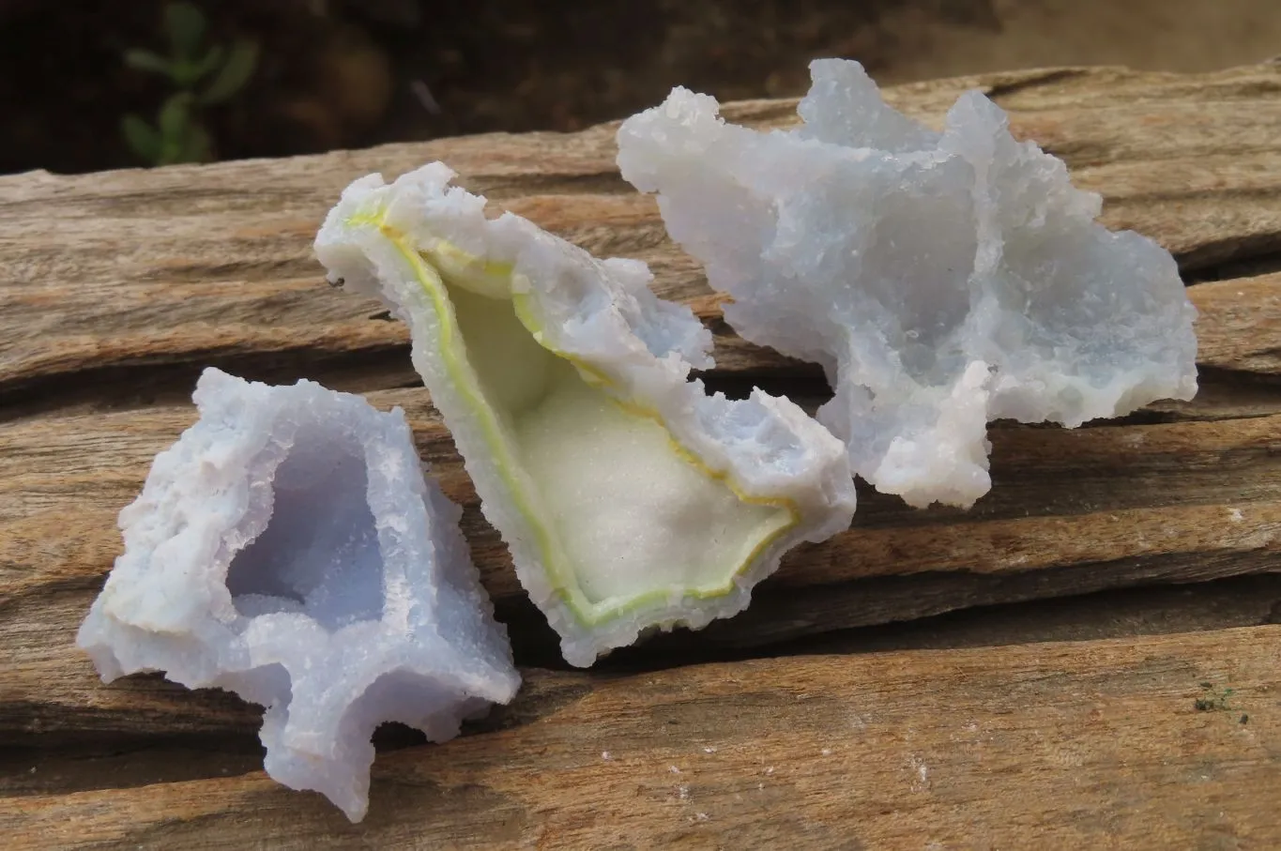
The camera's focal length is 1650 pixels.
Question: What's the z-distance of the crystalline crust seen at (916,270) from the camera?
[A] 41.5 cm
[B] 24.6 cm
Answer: B

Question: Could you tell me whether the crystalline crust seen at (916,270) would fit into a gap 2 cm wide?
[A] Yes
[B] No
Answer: B

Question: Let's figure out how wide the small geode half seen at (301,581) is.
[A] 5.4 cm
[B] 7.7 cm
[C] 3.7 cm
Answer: A

